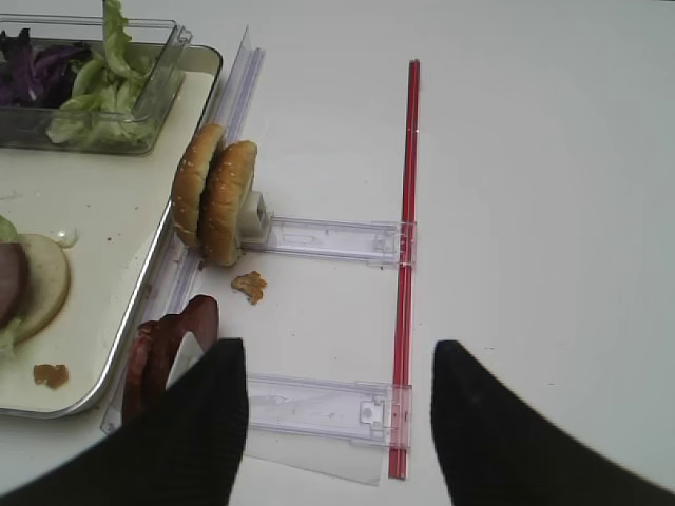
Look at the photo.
(1) Does the TCP fall short of the bun located at (205, 147) after 30 cm along its heading? Answer yes or no.
Solution: no
(2) how much do i slide the jaws over and up or down so they're lined up on the bun located at (205, 147)
Answer in centimetres. Roughly is fine.
Solution: left: 8 cm / up: 1 cm
(3) How far laterally do the gripper fingers have to travel to be aligned with the crumb located at (249, 284)? Answer in centimetres. Roughly is fine.
Solution: left: 7 cm
(4) Is the meat patty located at (15, 269) inside 20 cm of the manipulator's finger tips? Answer yes or no.
Solution: no
(5) How far am I from the tray located at (109, 197), measured at the fingertips? Answer in centimetres. Roughly is fine.
Solution: 37 cm
